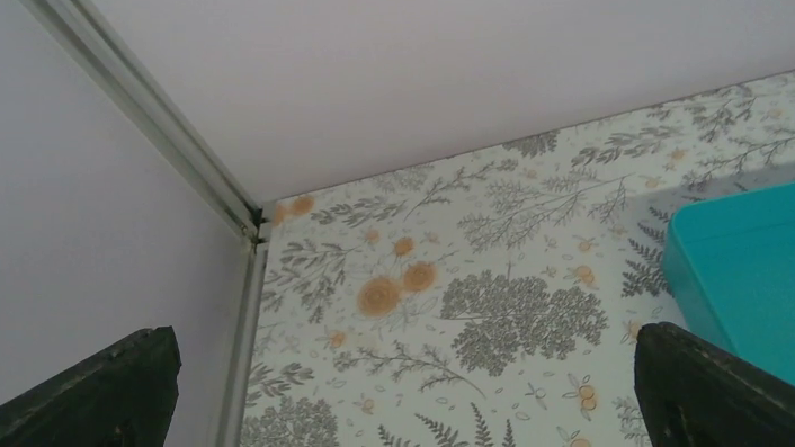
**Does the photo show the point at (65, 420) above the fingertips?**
No.

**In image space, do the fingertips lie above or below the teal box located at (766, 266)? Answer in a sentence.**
In the camera image, the fingertips are below the teal box located at (766, 266).

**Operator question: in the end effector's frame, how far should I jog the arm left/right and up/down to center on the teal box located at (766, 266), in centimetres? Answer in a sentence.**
Shift 26.8 centimetres right and 13.8 centimetres down.

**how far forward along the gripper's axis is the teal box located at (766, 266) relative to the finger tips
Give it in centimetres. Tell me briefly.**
Something like 22.5 centimetres.

